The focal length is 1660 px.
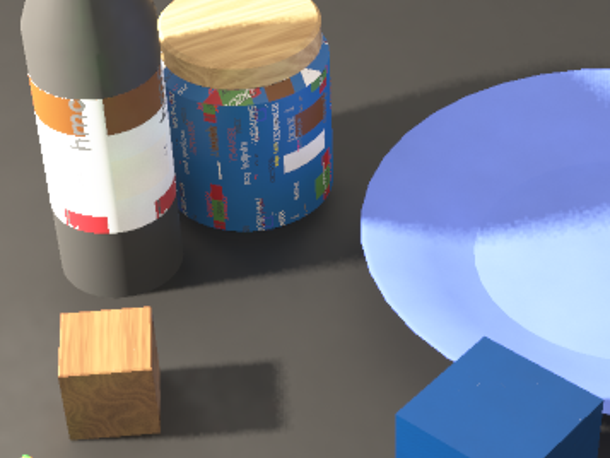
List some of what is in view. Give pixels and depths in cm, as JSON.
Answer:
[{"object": "block", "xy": [496, 457], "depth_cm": 62.9}, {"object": "jar", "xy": [248, 105], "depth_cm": 77.3}]

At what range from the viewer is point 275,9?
2.622 feet

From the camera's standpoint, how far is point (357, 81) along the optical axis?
0.929 m

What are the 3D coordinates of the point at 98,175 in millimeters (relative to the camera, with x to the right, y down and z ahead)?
(-93, -24, 748)

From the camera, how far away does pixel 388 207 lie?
0.808m

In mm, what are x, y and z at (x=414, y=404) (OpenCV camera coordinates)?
(43, 69, 653)

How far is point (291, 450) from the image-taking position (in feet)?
2.343

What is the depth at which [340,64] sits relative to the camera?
94.2 cm

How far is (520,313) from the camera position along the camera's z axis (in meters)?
0.770

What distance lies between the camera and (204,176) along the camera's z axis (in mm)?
805

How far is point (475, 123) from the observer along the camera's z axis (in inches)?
33.92
